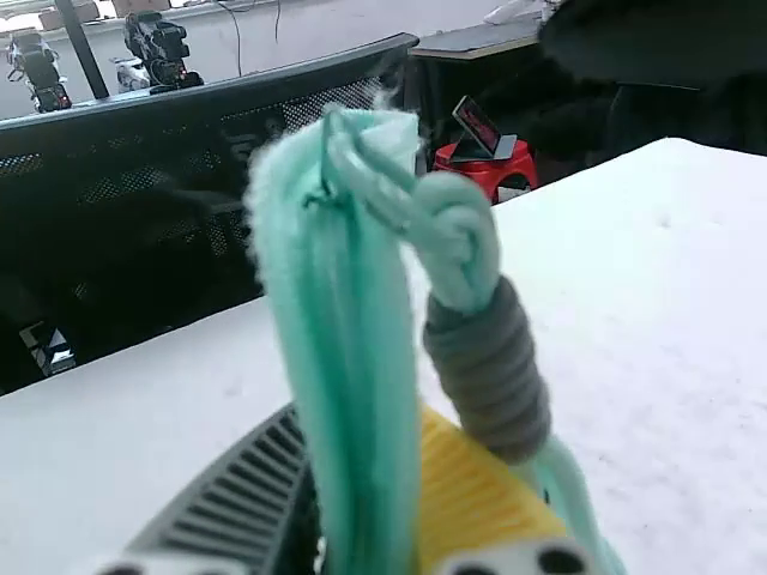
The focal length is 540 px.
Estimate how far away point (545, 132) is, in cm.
191.6
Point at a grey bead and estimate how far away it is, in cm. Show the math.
Position in the image: (484, 361)
Endpoints: (471, 316), (512, 462)
Apparent size = sqrt((512 - 471)^2 + (462 - 316)^2) = 152 px
Physical size ≈ 3.2 cm
Depth = focal length * physical size / apparent size = 540 * 3.2 / 152 = 11.4 cm
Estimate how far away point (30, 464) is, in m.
0.358
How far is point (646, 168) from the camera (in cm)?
66.1
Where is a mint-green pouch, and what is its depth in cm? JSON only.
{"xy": [340, 310], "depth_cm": 8.8}
